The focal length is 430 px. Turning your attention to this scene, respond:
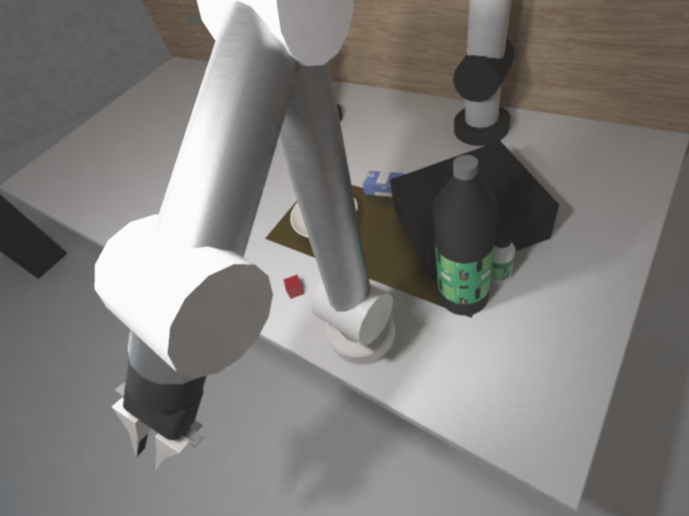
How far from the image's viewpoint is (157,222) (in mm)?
317

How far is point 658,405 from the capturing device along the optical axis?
1.19 meters

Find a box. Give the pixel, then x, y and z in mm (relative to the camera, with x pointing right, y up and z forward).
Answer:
[379, 183], at (78, 168, 957)

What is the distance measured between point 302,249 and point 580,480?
62.7 cm

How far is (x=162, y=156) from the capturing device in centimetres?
127.8

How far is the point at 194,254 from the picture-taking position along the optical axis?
0.965 ft

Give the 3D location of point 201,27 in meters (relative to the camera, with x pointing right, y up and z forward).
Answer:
(-0.504, 0.814, 1.491)

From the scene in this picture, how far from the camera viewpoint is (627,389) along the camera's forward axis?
1235 millimetres

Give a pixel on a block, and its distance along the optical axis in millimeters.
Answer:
[293, 286], 834 millimeters

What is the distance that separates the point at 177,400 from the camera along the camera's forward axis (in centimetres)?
36.0

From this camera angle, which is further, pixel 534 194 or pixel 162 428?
pixel 534 194

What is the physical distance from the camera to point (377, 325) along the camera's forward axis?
68.6 centimetres

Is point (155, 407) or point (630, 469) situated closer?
point (155, 407)

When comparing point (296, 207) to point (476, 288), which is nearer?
point (476, 288)

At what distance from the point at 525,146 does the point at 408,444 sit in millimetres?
888

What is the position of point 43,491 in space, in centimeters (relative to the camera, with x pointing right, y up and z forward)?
(-99.8, -77.4, 140.9)

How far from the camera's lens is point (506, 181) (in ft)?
2.62

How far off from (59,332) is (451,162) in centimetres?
181.0

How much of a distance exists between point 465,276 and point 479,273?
0.073 feet

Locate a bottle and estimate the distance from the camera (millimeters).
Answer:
(502, 258), 715 millimeters
